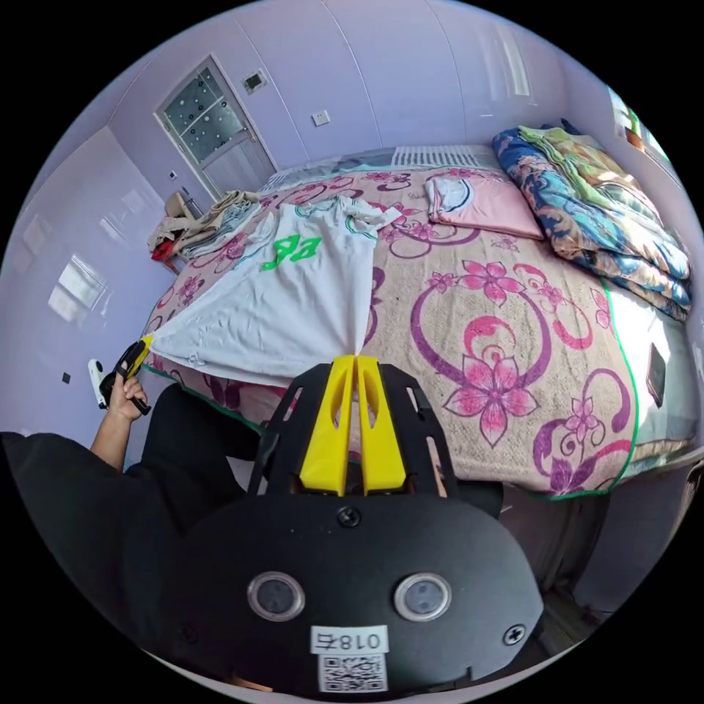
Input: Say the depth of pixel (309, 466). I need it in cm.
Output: Approx. 6.3 cm
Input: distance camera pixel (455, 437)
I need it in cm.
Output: Approx. 26.0 cm
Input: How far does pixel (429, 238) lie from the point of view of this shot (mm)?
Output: Approx. 439 mm
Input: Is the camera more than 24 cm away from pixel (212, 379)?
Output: Yes
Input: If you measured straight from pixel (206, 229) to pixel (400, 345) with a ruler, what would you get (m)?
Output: Approx. 1.018 m
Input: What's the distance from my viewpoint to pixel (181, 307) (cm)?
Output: Approx. 61.6 cm
